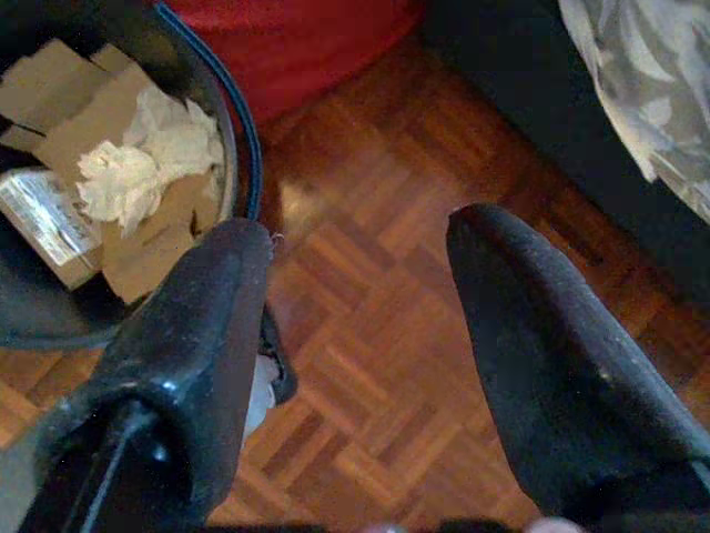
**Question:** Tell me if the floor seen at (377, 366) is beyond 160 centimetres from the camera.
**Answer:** no

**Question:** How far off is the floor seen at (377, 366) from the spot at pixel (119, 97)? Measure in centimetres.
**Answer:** 47.3 centimetres

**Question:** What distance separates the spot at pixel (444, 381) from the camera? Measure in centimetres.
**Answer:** 67.2 centimetres

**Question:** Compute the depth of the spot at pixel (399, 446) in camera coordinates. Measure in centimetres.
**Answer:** 66.7 centimetres

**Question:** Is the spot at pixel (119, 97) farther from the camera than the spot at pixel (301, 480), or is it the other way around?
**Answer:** the spot at pixel (301, 480)

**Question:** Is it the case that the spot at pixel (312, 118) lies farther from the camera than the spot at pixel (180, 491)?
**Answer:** yes

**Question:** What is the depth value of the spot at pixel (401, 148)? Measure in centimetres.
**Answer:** 65.2 centimetres

